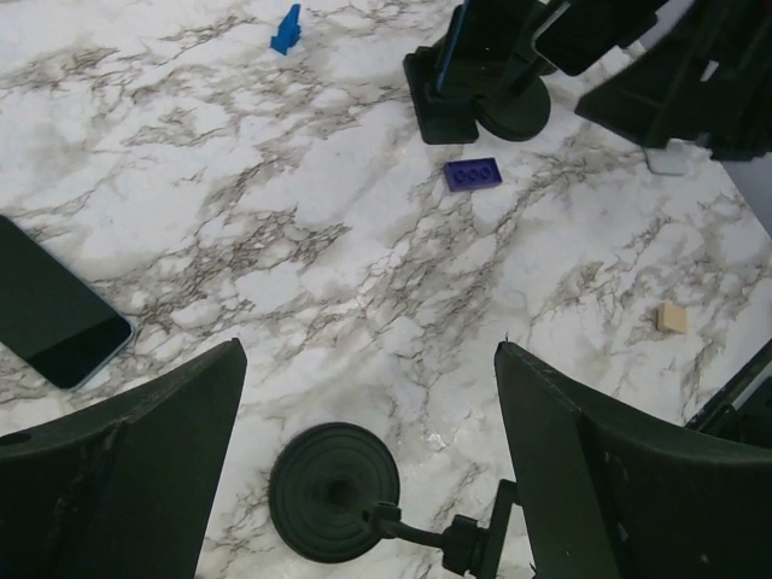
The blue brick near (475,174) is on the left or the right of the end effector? right
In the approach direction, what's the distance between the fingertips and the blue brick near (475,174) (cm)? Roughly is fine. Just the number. 36
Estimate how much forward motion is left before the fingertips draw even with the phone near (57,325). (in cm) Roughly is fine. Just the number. 14
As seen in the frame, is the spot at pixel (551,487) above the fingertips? No.
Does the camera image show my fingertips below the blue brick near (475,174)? Yes.
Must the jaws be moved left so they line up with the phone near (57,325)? Yes.
